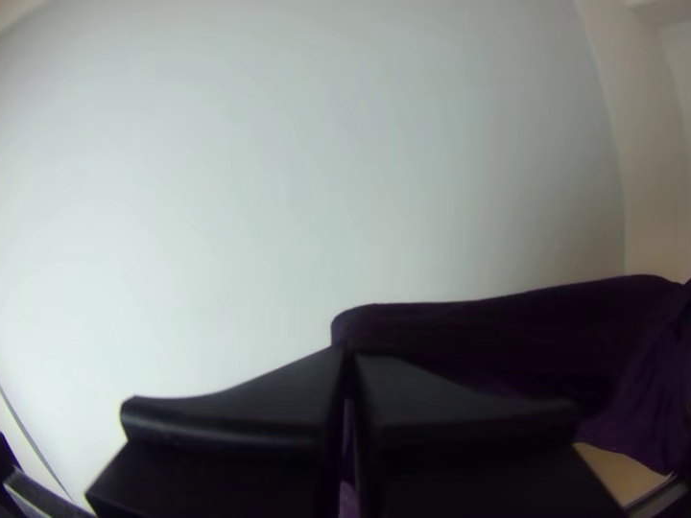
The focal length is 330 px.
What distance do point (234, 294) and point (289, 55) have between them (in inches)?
11.05

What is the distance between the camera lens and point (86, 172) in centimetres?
35.7

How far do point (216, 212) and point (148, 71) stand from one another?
0.231m

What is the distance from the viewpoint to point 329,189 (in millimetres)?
339

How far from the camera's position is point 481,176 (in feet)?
1.075

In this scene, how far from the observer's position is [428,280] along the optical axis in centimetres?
34.7

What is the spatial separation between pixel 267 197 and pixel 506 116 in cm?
28.0

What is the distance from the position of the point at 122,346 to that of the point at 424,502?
0.501m

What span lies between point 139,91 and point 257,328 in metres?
0.349

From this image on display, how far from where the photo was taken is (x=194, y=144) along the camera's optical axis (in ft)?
1.117

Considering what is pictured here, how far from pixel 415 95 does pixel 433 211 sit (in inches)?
5.03

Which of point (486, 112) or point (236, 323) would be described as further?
point (236, 323)

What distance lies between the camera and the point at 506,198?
330 mm

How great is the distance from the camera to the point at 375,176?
0.334 meters

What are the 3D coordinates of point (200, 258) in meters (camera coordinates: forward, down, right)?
(0.360, -0.001, -0.169)

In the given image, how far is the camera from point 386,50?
311mm

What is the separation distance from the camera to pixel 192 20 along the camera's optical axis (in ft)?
1.038

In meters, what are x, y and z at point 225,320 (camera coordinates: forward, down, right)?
(0.370, 0.073, -0.143)

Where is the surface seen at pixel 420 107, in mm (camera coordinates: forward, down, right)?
(320, -161, 80)
